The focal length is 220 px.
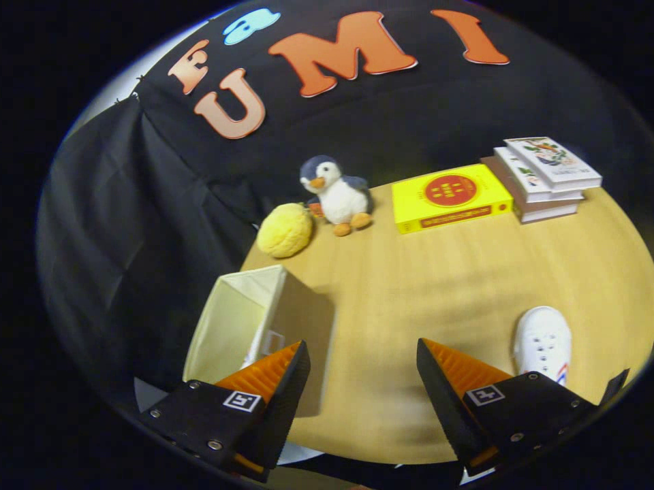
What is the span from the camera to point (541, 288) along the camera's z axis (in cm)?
23.3

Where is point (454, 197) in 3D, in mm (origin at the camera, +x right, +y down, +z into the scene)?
(281, -129, 435)

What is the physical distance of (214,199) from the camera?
3.279 ft

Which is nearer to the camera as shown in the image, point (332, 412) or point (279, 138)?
point (332, 412)

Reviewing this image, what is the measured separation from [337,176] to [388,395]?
53.8cm

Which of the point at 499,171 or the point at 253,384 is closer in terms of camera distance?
the point at 253,384

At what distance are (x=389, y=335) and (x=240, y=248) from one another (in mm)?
927

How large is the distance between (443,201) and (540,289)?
0.983 ft

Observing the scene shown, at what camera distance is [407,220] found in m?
0.46

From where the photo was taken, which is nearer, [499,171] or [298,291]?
[298,291]

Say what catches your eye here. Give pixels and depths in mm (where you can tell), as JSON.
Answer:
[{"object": "table", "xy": [460, 273], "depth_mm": 348}, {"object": "white shoe", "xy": [543, 342]}, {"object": "storage box", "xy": [235, 327], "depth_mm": 415}]

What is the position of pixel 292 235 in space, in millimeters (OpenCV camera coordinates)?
(-92, -30, 587)

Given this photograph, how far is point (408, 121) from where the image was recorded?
1.777ft

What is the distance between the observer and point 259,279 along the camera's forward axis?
1.282 ft

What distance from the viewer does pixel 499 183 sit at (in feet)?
1.28

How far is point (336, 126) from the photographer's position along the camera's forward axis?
24.86 inches

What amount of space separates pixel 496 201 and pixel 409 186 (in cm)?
23.9

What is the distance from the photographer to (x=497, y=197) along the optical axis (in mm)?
367
